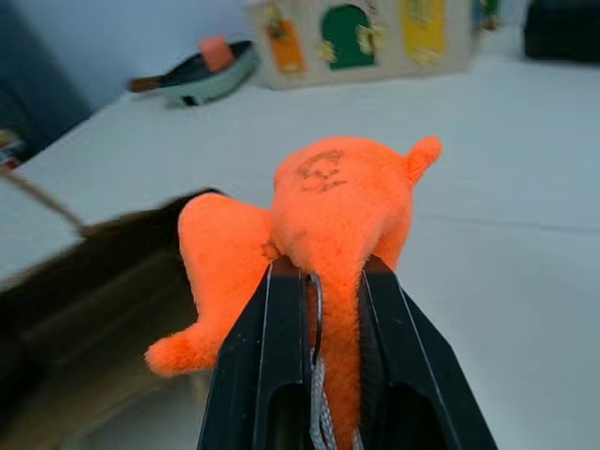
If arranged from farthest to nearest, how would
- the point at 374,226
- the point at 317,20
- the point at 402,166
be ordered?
the point at 317,20
the point at 402,166
the point at 374,226

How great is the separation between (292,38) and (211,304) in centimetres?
49.6

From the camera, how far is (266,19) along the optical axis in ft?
1.670

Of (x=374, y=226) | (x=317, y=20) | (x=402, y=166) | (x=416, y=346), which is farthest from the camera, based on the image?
(x=317, y=20)

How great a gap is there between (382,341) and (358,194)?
1.65 inches

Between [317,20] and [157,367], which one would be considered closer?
[157,367]

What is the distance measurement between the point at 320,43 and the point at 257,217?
17.66 inches

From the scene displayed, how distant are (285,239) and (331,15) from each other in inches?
18.42

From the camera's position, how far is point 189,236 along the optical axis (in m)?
0.132

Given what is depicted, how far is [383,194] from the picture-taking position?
10.1cm

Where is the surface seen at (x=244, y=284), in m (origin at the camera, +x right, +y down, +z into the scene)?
(-0.015, 0.018, 0.113)

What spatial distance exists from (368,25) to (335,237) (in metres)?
0.467

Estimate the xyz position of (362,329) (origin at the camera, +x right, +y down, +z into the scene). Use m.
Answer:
(0.013, 0.020, 0.071)

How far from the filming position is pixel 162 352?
10.3cm

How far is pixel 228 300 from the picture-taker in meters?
0.111

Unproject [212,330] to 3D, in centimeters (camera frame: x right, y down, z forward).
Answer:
(-2.4, 3.1, 10.7)

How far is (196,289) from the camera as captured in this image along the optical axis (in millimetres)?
121

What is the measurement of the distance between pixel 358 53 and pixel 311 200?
47.0cm

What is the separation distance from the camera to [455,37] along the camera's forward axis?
0.441 meters

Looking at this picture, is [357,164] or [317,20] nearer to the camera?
[357,164]

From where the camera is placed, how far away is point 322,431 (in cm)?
6.6

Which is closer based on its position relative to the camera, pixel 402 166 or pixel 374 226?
pixel 374 226

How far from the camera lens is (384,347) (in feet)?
0.204
